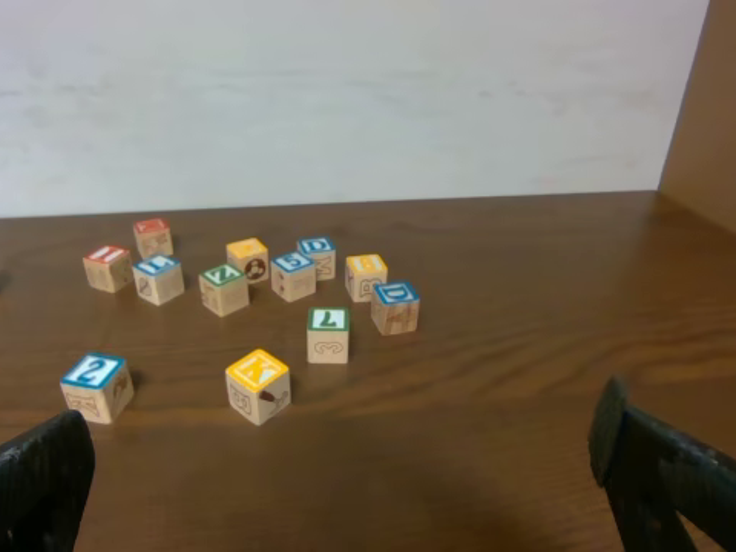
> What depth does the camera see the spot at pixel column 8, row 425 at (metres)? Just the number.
0.301
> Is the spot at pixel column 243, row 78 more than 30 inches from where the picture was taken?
no
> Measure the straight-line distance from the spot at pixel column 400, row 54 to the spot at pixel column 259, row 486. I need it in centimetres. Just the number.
46.7
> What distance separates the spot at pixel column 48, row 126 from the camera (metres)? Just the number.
0.515
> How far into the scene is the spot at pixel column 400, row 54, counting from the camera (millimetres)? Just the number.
552
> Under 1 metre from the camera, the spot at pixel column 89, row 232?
yes
